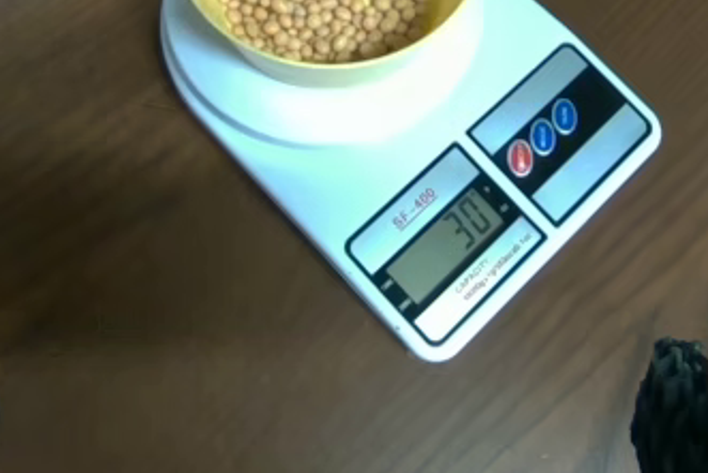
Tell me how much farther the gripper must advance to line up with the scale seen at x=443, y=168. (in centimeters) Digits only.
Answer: 18.9
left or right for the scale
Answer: right
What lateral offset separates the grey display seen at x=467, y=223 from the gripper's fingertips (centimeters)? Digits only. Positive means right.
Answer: +6.2
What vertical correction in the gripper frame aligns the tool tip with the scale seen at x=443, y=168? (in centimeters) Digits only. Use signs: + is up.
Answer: -6.5
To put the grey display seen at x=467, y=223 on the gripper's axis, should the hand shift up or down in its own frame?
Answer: down
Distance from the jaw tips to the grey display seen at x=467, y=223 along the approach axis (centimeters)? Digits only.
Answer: 17.4
